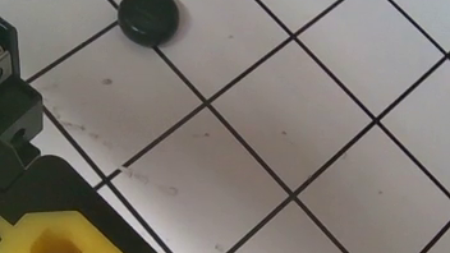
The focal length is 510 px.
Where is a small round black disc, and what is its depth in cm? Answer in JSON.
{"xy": [148, 15], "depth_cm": 39.5}
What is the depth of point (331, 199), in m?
0.392
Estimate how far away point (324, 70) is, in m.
0.424
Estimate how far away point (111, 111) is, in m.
0.388
